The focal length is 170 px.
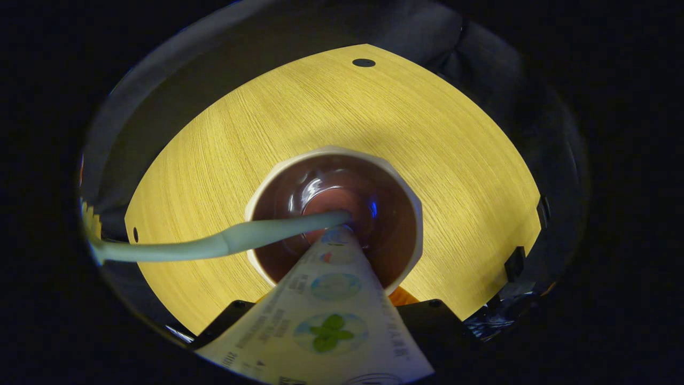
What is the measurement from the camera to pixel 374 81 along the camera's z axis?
0.234 meters

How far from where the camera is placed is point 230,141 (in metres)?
0.224

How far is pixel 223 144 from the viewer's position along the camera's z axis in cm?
22.4

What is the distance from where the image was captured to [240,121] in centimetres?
22.5

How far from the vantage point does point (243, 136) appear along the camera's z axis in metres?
0.225

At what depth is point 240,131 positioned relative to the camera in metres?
0.225

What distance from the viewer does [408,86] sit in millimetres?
235
